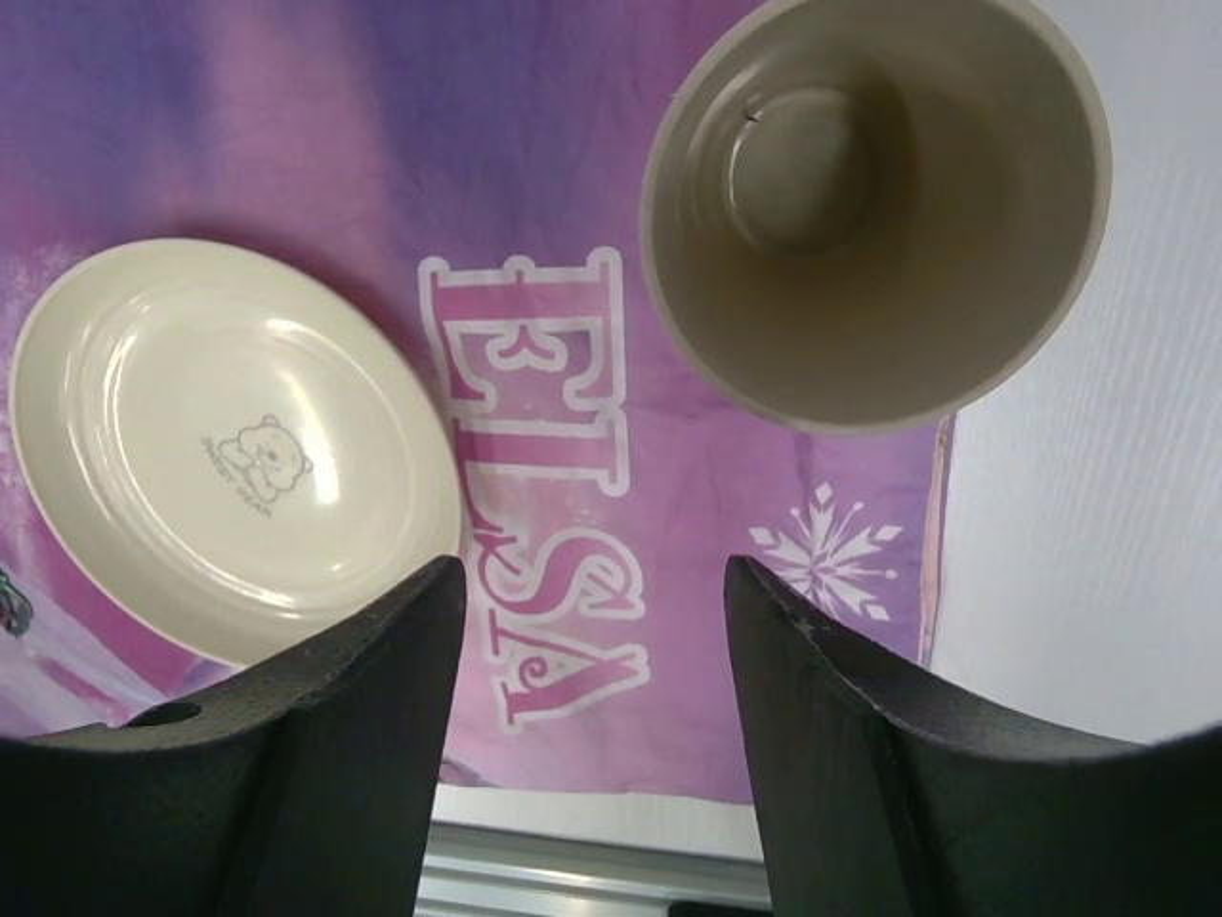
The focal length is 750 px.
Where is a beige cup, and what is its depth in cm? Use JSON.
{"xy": [881, 172], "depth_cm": 24.6}
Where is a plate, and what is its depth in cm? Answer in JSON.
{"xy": [235, 453], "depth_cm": 33.0}
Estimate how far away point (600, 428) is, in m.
0.30
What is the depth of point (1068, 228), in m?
0.14
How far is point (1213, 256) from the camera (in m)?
0.25
